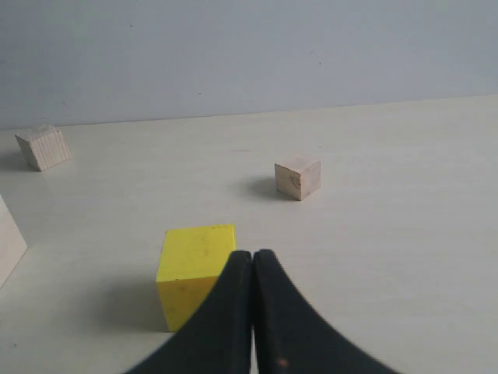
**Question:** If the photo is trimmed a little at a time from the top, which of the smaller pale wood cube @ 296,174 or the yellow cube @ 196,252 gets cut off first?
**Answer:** The smaller pale wood cube.

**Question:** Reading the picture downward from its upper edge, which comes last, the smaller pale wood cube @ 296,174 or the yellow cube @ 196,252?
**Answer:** The yellow cube.

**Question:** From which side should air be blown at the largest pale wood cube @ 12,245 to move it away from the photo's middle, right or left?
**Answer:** Right.

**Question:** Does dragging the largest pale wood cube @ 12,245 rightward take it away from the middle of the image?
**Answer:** No.

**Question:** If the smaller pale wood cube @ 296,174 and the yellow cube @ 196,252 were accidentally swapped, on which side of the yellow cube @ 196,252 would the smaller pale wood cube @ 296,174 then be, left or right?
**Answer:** Left.

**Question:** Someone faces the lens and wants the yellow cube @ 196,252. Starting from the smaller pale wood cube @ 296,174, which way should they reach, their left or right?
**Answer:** Right.

